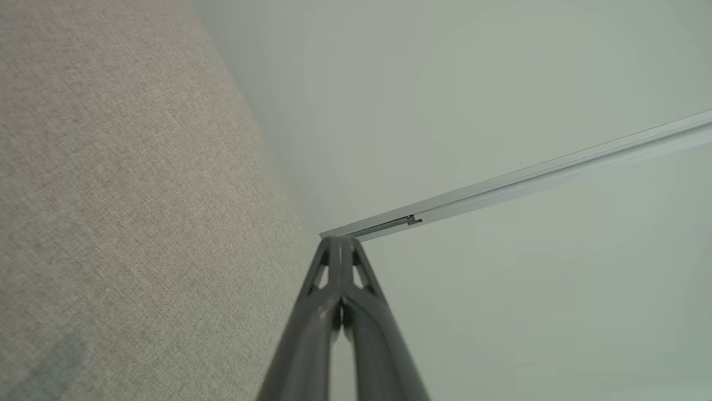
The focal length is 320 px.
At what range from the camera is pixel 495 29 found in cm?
59.6

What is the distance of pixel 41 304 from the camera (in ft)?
0.40

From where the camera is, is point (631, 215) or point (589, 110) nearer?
point (589, 110)

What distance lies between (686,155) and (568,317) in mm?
457

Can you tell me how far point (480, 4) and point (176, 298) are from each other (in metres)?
0.65

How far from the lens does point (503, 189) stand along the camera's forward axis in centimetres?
73.9

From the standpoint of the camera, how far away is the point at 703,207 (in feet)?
2.25

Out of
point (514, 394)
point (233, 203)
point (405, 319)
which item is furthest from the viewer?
point (514, 394)

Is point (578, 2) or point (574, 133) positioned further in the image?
point (574, 133)

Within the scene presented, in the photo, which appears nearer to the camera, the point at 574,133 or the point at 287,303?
the point at 287,303

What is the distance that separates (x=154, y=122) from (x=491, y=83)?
23.66 inches

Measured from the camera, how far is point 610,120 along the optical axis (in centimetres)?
65.2

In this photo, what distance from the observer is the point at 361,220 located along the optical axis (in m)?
0.79

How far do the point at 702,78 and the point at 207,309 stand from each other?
0.90m

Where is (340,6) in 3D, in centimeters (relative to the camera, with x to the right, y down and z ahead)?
(-2.7, -34.0, 58.5)

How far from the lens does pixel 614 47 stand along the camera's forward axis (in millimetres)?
594

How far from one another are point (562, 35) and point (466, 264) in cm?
52.5

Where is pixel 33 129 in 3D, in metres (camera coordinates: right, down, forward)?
(-0.150, -0.034, 0.143)

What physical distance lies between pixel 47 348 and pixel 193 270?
8.9 cm

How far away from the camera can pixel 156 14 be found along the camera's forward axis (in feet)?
0.90

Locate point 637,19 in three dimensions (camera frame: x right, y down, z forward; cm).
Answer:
(49.3, -31.8, 57.0)

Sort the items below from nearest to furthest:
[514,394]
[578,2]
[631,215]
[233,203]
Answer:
[233,203] → [578,2] → [631,215] → [514,394]

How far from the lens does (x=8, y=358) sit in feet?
0.35
